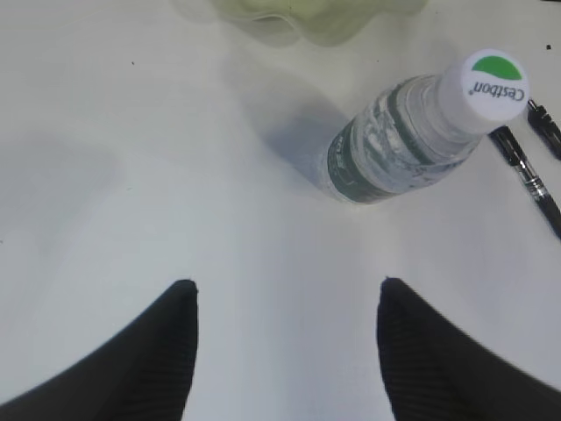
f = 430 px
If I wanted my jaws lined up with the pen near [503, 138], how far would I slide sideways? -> Right: 18.0 centimetres
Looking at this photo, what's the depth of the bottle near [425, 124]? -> About 19.5 centimetres
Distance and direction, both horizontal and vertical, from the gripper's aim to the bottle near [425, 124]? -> Right: 6.2 centimetres; up: 3.3 centimetres
